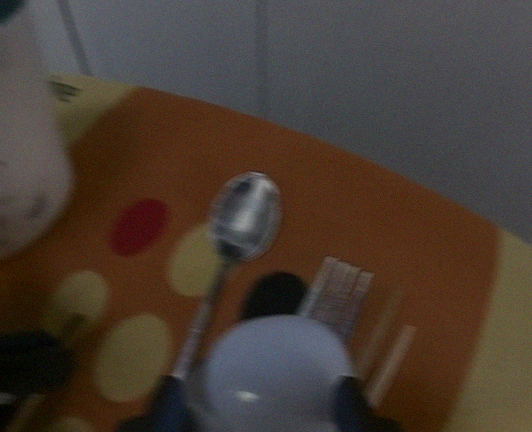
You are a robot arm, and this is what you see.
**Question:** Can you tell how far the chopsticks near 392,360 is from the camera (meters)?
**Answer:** approximately 0.137 m

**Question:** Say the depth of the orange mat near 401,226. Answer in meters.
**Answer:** approximately 0.181 m

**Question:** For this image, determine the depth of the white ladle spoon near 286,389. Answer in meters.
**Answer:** approximately 0.111 m

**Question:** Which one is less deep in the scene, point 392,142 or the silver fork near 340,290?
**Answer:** the silver fork near 340,290

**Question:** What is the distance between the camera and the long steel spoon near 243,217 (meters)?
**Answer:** approximately 0.167 m

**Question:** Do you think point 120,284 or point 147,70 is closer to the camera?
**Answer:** point 120,284

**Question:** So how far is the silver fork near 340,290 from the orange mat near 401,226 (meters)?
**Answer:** approximately 0.052 m

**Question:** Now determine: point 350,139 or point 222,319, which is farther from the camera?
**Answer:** point 350,139

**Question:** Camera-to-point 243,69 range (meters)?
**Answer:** approximately 0.556 m

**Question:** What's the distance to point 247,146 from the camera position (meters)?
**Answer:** approximately 0.216 m

